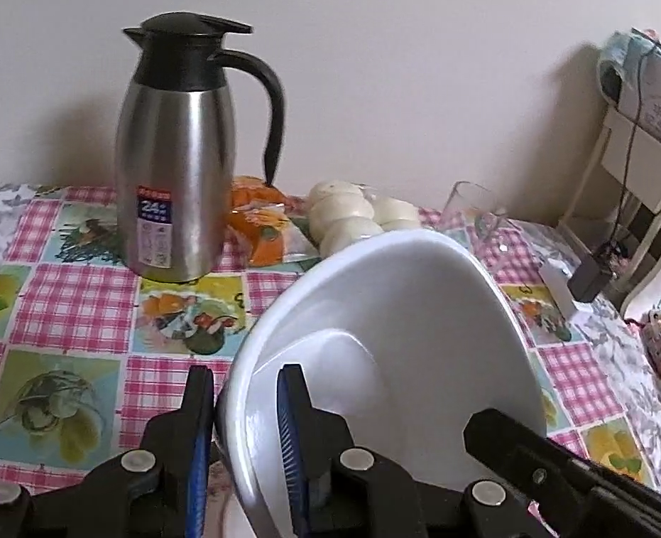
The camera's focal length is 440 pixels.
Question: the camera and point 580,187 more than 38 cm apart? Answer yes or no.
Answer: Yes

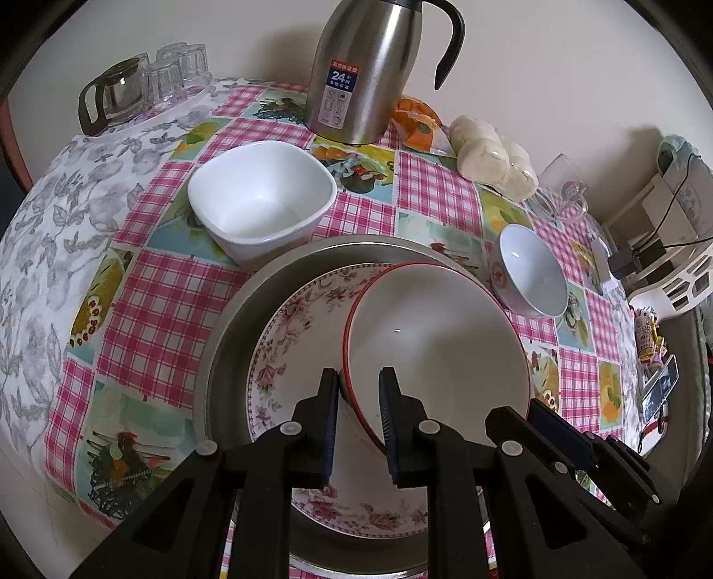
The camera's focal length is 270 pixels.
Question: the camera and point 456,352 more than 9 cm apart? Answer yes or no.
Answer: Yes

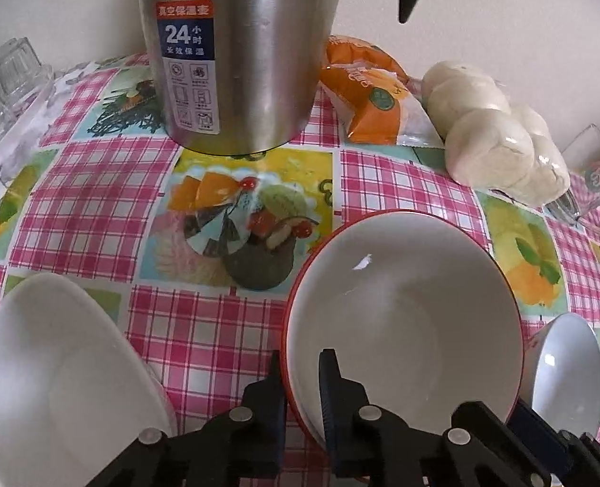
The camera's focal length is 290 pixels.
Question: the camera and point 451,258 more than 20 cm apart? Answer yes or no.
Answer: No

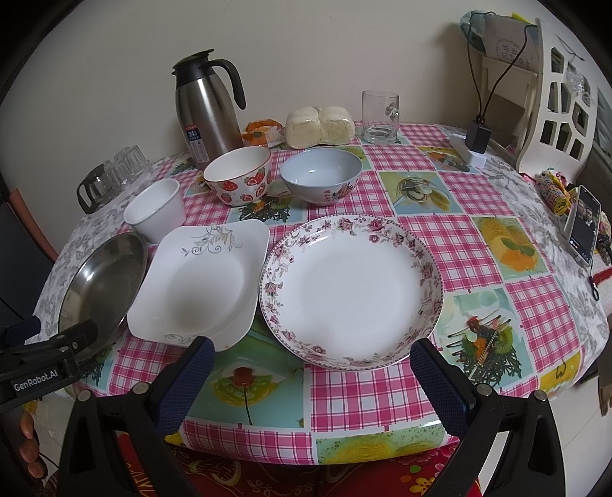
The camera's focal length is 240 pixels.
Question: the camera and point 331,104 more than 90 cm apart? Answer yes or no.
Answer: No

